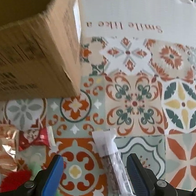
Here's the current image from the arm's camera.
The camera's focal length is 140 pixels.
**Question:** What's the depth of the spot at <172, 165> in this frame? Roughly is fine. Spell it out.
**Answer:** one hundred seventy-four millimetres

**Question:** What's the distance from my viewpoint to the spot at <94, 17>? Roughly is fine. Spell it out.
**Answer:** two hundred eighty-four millimetres

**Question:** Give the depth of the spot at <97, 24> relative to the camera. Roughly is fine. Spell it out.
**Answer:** two hundred seventy-five millimetres

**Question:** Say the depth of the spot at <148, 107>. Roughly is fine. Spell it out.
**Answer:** two hundred seven millimetres

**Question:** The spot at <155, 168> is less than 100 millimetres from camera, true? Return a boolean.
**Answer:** false

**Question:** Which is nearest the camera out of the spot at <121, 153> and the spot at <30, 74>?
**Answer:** the spot at <30, 74>

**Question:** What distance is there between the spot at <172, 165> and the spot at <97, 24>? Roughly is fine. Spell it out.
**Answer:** three hundred seven millimetres

